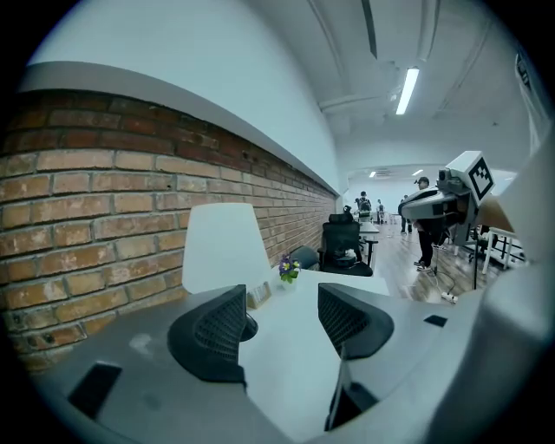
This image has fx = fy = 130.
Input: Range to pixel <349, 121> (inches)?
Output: 94.6in
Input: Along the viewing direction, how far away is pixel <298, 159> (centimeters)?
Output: 81.5cm
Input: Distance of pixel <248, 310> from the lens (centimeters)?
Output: 40.2cm
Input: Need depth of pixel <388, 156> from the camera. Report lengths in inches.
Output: 92.0in
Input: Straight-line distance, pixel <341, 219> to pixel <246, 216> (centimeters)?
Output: 172.5cm
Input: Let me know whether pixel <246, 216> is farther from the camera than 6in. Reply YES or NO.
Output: YES
